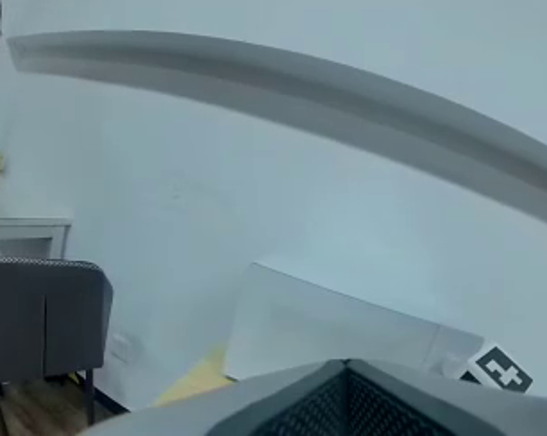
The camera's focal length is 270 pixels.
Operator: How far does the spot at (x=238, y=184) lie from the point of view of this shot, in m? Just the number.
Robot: 0.853
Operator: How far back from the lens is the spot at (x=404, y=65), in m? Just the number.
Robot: 0.569
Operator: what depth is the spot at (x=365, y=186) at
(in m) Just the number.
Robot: 0.743
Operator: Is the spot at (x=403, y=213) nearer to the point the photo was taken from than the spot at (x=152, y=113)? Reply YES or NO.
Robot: YES
